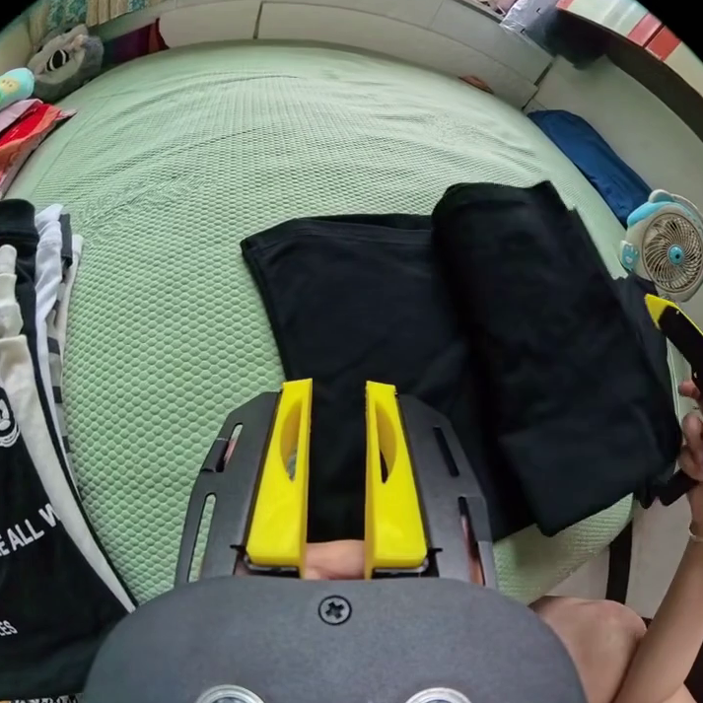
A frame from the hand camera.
The z-distance from the camera to pixel column 312, row 314 is 238 mm.
The vector from pixel column 312, row 314 to pixel column 361, row 315 has a length of 45 mm.
Pixel column 255, row 626 and pixel column 141, row 280 differ in depth, and the closer of them is pixel column 255, row 626.
The distance between the lens and pixel column 361, row 315 is 252 mm.
